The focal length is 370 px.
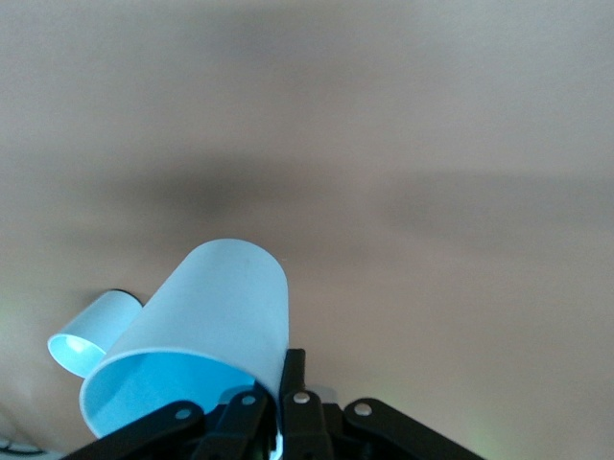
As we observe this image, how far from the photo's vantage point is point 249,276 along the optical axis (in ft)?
0.529

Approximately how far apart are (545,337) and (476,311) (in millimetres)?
78

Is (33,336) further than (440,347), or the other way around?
(33,336)

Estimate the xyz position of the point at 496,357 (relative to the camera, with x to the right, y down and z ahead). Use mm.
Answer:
(205, 139, 404)

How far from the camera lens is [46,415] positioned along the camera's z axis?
0.676m

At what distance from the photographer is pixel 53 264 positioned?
0.448m

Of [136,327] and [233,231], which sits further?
[233,231]

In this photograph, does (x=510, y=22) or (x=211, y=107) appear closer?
(x=510, y=22)

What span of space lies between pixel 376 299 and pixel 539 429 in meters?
0.289

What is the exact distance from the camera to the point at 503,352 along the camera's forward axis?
0.398 meters

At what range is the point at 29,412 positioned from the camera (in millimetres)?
683

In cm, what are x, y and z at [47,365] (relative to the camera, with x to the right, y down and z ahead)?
(-41.1, 21.1, 57.7)

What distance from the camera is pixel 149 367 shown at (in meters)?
0.162

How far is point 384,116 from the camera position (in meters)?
0.285

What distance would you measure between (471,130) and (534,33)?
7.1 centimetres

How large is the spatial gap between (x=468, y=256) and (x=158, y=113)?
0.303 meters

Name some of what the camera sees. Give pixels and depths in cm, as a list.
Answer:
- cup (212,327): 12.6 cm

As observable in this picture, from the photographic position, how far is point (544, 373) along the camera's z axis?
403 millimetres
